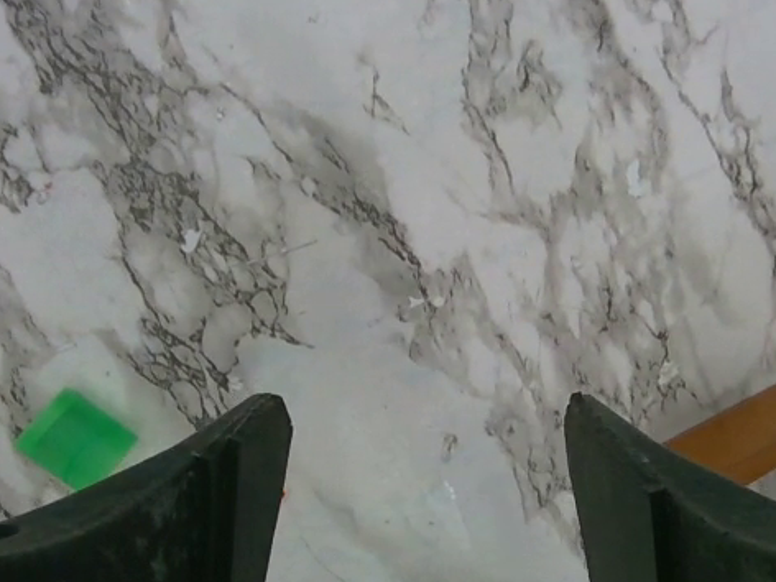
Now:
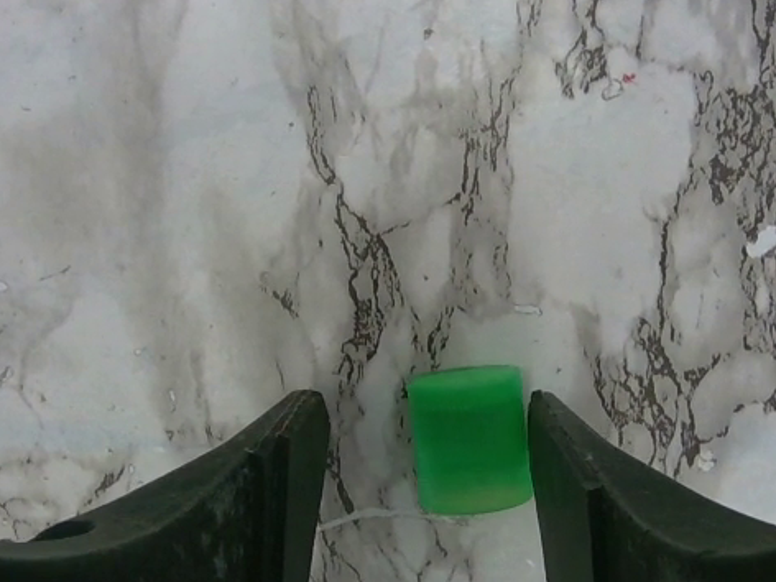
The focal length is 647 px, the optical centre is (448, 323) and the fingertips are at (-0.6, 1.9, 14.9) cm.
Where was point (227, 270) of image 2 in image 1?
out of view
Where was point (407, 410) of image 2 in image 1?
[22, 444]
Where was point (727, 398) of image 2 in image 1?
[225, 340]
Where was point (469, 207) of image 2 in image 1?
out of view
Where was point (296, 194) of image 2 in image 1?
out of view
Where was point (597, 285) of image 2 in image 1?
[102, 312]
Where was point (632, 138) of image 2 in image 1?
[72, 219]
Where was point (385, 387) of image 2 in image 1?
[0, 436]
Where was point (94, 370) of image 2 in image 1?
out of view
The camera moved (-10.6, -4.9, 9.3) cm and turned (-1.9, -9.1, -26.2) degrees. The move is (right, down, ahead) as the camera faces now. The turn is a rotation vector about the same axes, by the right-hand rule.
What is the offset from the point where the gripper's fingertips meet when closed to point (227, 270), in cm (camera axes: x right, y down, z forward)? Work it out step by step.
Match in image 1: out of view, so can't triangulate
Estimated depth ≈ 14.9 cm
Right of the camera = (x - centre x) × depth / focal length = (227 - 448) × 14.9 / 647 = -5.1 cm
Down from the camera = (y - centre y) × depth / focal length = (270 - 323) × 14.9 / 647 = -1.2 cm
Offset = (right, down, depth) - fingertips = (-5.1, -1.2, 14.9) - (-0.6, 1.9, 14.9) = (-4.5, -3.1, 0.0) cm
Would the fingertips close on that exact spot? no
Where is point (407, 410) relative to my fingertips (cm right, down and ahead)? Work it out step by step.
Match in image 1: (22, 444)
Lens distortion: small
With the camera's turn undone = (22, 444) rotated by (1.9, 9.1, 26.2) degrees = (150, 252)
Disparity in x = 150 - 407 = -257 px
Pixels from centre = 150 - 448 = -298 px
Depth = (focal length × move right - pixels from centre × move ahead) / disparity = (647 × (-10.6) - (-298) × 9.3) / (-257) = (-6858.2 - (-2771.4)) / (-257) = -4086.8 / (-257) = 15.9 cm
Right of the camera = (x - centre x) × depth / focal length = (407 - 448) × 15.9 / 647 = -1.0 cm
Down from the camera = (y - centre y) × depth / focal length = (410 - 323) × 15.9 / 647 = 2.1 cm
Offset = (right, down, depth) - fingertips = (-1.0, 2.1, 15.9) - (-0.6, 1.9, 14.9) = (-0.4, 0.2, 1.0) cm
Would the fingertips close on that exact spot? maybe
